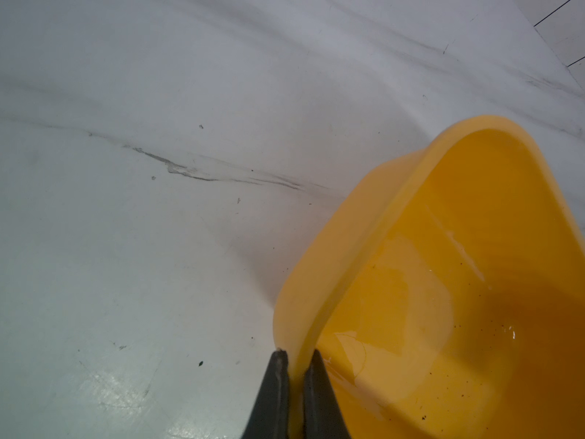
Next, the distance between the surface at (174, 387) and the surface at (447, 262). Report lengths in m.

0.215

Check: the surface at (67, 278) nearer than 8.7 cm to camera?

Nope.

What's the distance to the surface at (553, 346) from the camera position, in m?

0.200

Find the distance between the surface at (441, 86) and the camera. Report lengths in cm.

25.1

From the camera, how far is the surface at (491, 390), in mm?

215

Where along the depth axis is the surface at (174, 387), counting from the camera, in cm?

14.4

